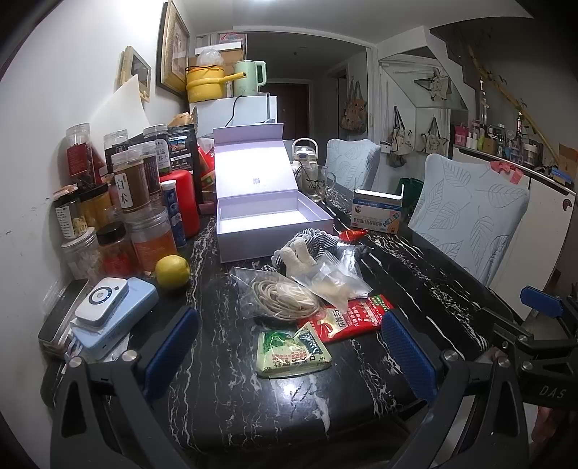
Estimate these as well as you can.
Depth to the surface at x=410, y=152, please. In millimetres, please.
2072 mm.
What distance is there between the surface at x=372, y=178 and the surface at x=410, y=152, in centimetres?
180.3 cm.
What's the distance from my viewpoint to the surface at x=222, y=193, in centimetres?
56.3 cm.
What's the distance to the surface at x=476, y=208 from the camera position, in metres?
0.507 m.
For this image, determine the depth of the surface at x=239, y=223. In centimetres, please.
54.3 cm.
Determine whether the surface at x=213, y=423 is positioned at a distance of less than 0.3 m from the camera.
Yes.
